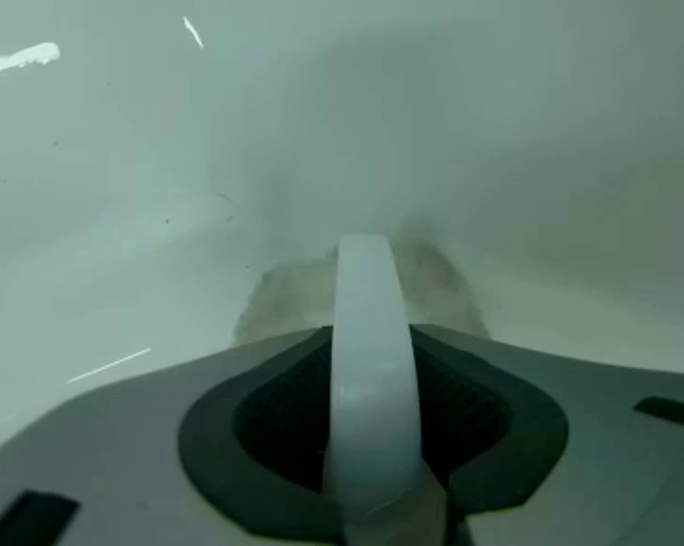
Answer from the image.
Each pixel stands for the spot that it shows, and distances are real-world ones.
Can you estimate how far pixel column 112, row 163 is from pixel column 457, row 2? Reply in plain English.
Answer:
roughly 293 mm
Depth estimate for pixel column 112, row 163, please. Reply in plain English.
Answer:
Its depth is about 162 mm.
Is pixel column 101, row 133 less than 300 mm out from the lens?
Answer:
Yes
Let me know the depth of pixel column 109, row 205. Reply in plain English.
Answer:
Somewhere near 167 mm.
